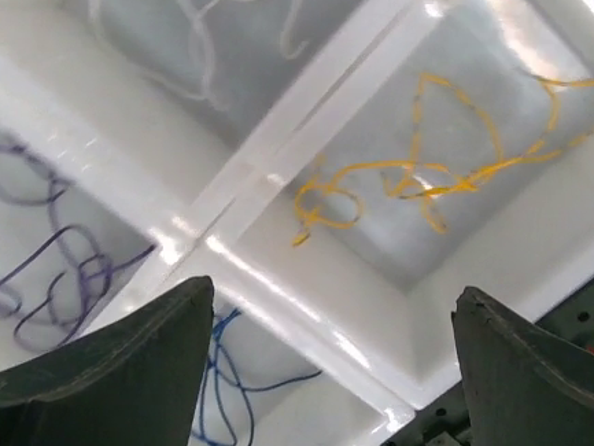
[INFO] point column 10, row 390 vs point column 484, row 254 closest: Point column 10, row 390.
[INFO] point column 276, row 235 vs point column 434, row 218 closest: Point column 276, row 235.
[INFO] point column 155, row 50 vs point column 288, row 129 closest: Point column 288, row 129.
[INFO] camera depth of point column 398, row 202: 27.3 centimeters.
